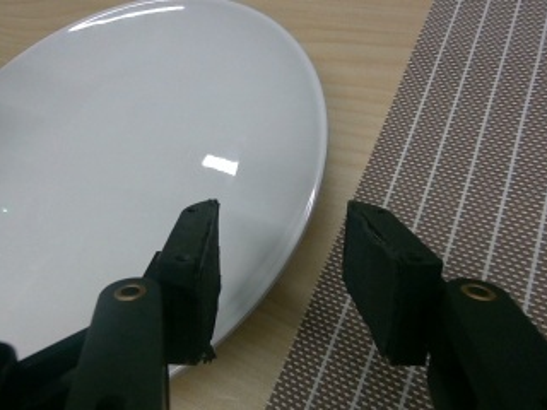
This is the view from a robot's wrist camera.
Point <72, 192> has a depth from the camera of 7.1in.
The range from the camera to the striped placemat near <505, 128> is 6.1in.
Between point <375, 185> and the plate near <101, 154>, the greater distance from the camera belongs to the plate near <101, 154>.
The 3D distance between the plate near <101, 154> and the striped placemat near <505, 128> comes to 7.3in.
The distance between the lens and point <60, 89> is 8.0in.
